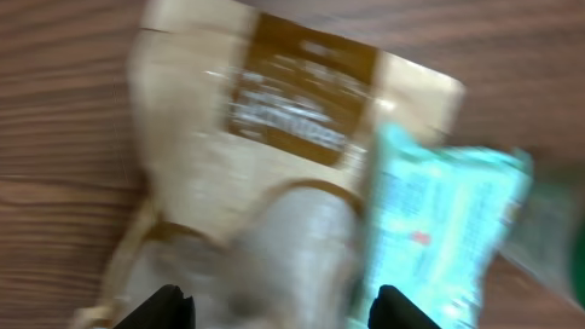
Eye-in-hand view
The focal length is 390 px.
vertical aim offset for the tan Pantree snack bag near column 265, row 96, gripper frame = 24 mm up
distance camera to the tan Pantree snack bag near column 265, row 96 = 175 mm
